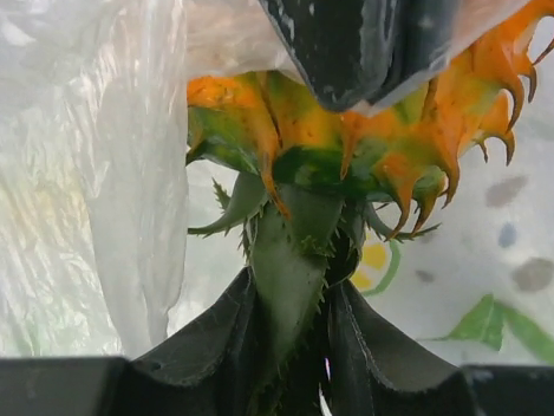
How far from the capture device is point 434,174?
0.329ft

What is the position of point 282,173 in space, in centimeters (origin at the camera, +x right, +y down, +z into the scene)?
(0.1, -0.8, 10.5)

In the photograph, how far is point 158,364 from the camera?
7.5 centimetres

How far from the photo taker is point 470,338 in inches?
8.15

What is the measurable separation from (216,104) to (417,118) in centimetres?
4.3

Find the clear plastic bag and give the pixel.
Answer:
(31, 171)

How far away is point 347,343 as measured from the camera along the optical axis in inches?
3.52

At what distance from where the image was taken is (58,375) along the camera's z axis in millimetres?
33

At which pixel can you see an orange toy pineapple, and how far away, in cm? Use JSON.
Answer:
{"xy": [385, 136], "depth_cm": 9.6}

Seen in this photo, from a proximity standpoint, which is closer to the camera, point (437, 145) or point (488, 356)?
point (437, 145)

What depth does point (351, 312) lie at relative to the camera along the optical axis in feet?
0.341

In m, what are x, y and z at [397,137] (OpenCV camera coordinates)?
(0.025, -0.015, 0.096)

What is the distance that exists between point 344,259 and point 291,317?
19 mm

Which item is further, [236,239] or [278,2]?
[236,239]

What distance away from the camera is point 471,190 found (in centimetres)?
21.6

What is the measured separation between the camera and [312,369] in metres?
0.109

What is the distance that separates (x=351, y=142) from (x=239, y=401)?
0.056 m

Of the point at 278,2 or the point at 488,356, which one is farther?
the point at 488,356

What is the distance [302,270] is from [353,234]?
15 mm
